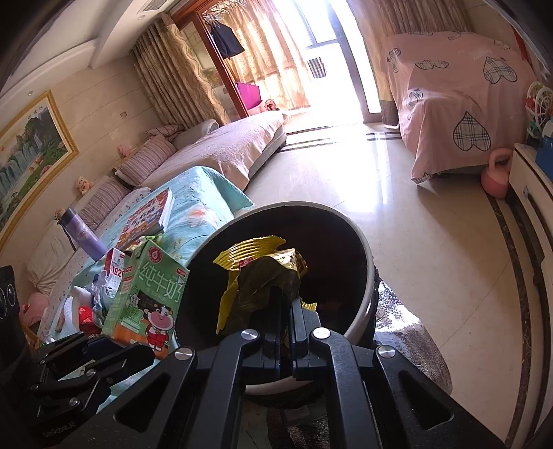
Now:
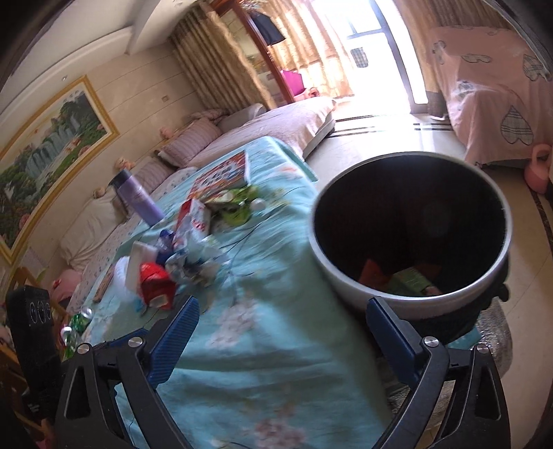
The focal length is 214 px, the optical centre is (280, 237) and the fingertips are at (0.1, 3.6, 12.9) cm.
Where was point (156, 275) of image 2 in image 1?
[88, 319]
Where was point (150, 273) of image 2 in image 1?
[85, 316]
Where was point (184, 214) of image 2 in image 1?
[109, 262]
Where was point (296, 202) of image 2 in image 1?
[184, 257]
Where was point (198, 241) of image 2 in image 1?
[111, 294]
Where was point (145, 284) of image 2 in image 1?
[82, 325]
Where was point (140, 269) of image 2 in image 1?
[79, 312]
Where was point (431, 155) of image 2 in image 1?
[314, 205]
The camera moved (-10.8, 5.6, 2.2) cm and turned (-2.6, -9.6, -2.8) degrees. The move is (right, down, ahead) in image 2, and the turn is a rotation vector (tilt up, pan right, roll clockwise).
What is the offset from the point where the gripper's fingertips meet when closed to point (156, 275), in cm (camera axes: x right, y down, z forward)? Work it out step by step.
Match in image 1: (88, 319)
Lens distortion: too large to triangulate
Estimated depth ≈ 25.5 cm
Right of the camera ≈ -17.2 cm
Down from the camera ≈ 5.2 cm
Offset = (right, down, depth) − fingertips = (-17.2, 5.2, 25.5) − (0.1, 3.6, 12.9) = (-17.3, 1.6, 12.6) cm
Between the fingers? no
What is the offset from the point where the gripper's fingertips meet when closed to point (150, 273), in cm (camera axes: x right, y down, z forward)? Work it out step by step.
Match in image 1: (85, 316)
Lens distortion: too large to triangulate
Estimated depth ≈ 25.7 cm
Right of the camera ≈ -18.4 cm
Down from the camera ≈ 5.1 cm
Offset = (right, down, depth) − fingertips = (-18.4, 5.1, 25.7) − (0.1, 3.6, 12.9) = (-18.5, 1.5, 12.8) cm
Between the fingers? no
